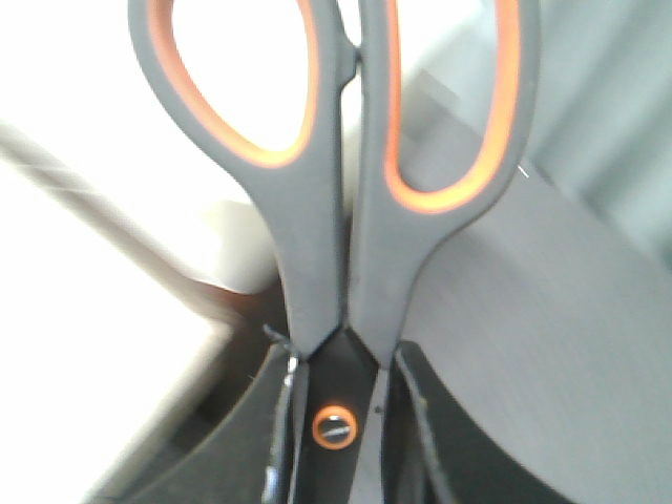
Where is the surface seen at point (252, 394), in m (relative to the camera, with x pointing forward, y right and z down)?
(0.086, -0.015, 0.026)

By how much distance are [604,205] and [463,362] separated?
0.32 meters

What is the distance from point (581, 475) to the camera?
0.47 meters

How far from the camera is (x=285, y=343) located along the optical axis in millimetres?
106

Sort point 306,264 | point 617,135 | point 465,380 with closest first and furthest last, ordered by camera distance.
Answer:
point 306,264 < point 465,380 < point 617,135

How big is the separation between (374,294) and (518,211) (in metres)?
0.58

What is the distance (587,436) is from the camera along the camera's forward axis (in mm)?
493

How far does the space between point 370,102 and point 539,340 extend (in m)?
0.51

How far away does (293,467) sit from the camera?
95mm

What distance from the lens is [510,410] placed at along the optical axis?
488 mm

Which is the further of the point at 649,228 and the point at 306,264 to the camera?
the point at 649,228

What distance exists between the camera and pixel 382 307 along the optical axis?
0.324 feet

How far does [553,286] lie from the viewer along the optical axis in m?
0.58

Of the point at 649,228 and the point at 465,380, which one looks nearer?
the point at 465,380

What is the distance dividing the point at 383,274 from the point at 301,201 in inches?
0.82

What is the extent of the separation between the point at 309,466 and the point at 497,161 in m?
0.07

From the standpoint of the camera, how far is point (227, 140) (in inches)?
3.47

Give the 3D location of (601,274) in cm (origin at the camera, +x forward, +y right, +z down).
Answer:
(61.2, 30.9, 4.0)

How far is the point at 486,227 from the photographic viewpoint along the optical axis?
0.61 m

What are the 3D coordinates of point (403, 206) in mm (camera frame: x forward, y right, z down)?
(92, 11, -6)

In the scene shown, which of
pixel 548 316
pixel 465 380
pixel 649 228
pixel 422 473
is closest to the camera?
pixel 422 473

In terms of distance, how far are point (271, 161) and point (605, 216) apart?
684 millimetres

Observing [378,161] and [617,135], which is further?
[617,135]
